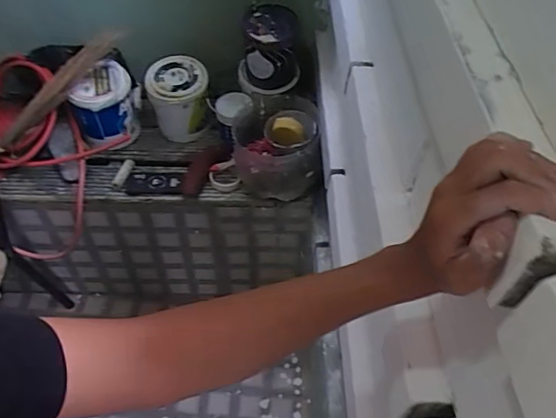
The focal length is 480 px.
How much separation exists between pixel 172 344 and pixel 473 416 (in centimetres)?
31.6

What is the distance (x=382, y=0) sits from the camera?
1.091 m

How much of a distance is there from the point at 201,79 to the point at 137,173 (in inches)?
12.51

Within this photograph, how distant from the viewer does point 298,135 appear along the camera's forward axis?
1.288 metres

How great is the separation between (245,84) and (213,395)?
949mm

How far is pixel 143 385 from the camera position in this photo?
1.281ft

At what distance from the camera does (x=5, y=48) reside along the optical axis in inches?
53.56

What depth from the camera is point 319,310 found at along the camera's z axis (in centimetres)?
40.3

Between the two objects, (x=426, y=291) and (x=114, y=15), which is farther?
(x=114, y=15)

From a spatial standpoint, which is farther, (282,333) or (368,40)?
(368,40)

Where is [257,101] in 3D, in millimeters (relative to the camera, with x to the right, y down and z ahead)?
(-57, -304, 1360)

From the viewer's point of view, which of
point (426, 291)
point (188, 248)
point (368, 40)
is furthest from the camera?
point (188, 248)

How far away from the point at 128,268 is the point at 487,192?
1.399 metres

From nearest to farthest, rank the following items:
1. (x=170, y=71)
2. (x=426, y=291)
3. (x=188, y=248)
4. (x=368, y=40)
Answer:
1. (x=426, y=291)
2. (x=368, y=40)
3. (x=170, y=71)
4. (x=188, y=248)

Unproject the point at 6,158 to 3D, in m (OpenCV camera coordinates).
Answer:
(-0.731, -0.136, 1.292)

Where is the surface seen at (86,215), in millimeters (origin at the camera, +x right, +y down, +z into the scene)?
(-538, 20, 1345)

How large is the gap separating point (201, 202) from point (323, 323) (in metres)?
0.974

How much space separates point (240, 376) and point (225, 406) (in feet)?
3.887

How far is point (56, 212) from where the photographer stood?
1312mm

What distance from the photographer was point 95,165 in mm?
1354

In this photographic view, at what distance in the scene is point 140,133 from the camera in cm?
143.0

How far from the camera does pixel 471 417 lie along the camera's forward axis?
0.488 meters
